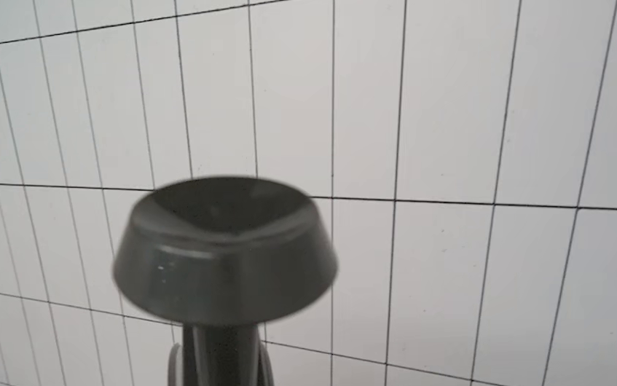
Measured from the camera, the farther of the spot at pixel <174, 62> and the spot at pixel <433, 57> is the spot at pixel <174, 62>.
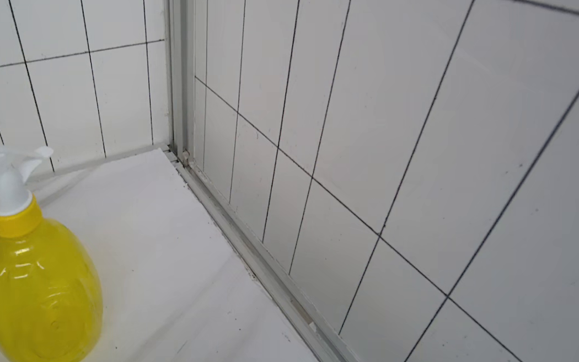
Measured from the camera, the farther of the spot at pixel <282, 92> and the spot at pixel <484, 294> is the spot at pixel <282, 92>.
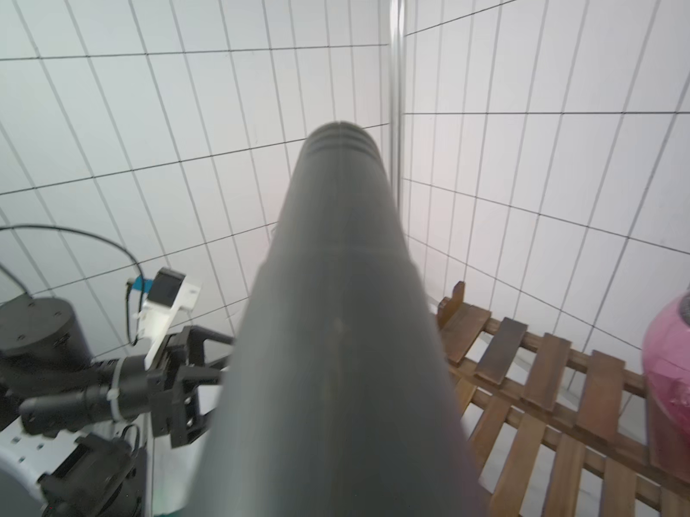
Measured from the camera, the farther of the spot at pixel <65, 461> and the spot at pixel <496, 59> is the spot at pixel <496, 59>.
